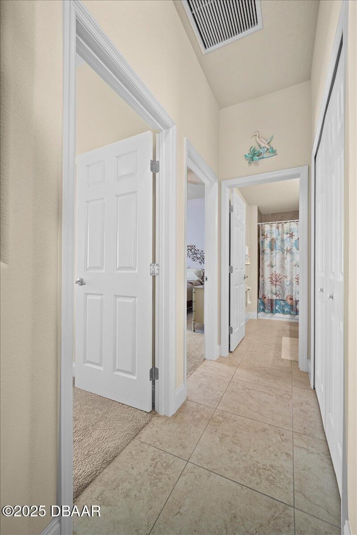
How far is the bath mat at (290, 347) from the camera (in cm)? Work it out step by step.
Opposite edges: (289, 337), (289, 360)
Actual size: about 29.7 cm
Size in the image = 360 - 337 = 23 px
Focal length: about 250 px
Distance from the camera = focal length * actual size / size in the image = 250 * 29.7 / 23 = 322.8 cm
